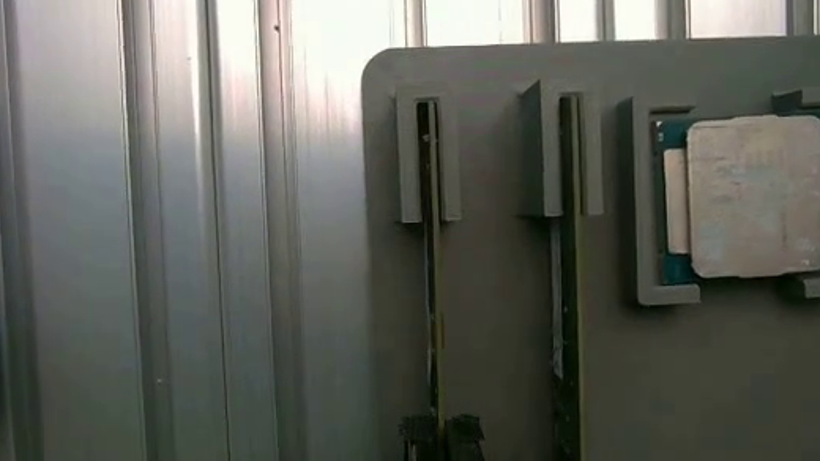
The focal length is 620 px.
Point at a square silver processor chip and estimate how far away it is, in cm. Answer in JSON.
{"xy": [756, 194], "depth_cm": 16.6}
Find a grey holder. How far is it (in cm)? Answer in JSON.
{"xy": [715, 381], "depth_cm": 18.3}
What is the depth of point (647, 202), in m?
0.169
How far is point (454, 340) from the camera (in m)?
0.180
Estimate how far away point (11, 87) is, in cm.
18.3
